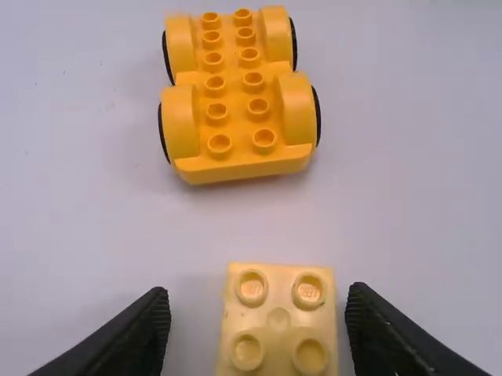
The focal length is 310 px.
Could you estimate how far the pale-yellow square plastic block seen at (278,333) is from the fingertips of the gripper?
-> 0.015 metres
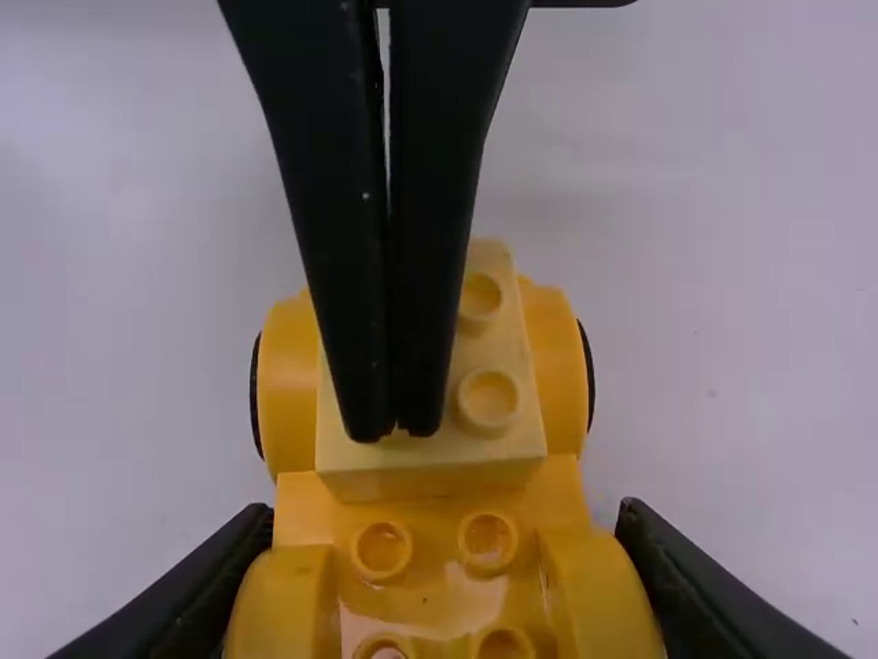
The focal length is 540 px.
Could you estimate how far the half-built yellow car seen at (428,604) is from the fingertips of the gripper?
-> 0.017 metres
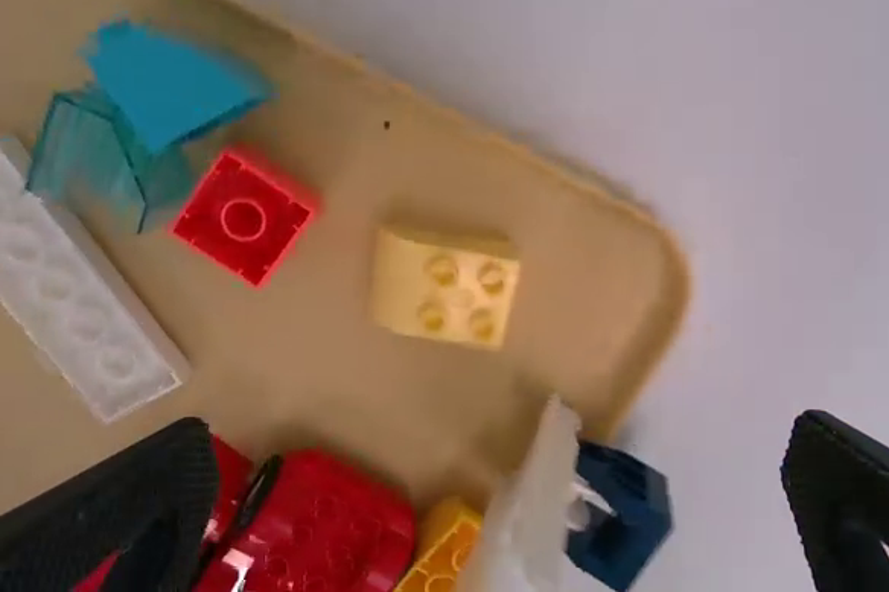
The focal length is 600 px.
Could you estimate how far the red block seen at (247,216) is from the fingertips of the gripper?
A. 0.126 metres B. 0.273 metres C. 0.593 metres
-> A. 0.126 metres
